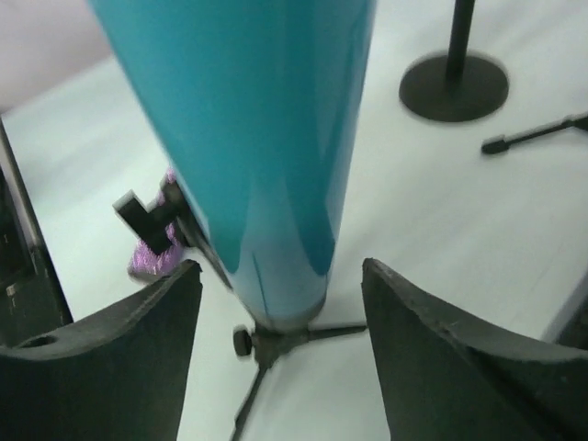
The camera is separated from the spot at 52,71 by 65.4 cm.
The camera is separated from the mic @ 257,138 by 7.5 cm.
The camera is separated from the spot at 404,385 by 10.1 cm.
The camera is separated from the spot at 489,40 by 47.7 cm.
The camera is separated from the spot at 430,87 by 42.5 cm.
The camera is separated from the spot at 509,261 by 30.9 cm.
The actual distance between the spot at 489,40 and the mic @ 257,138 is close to 50.9 cm.
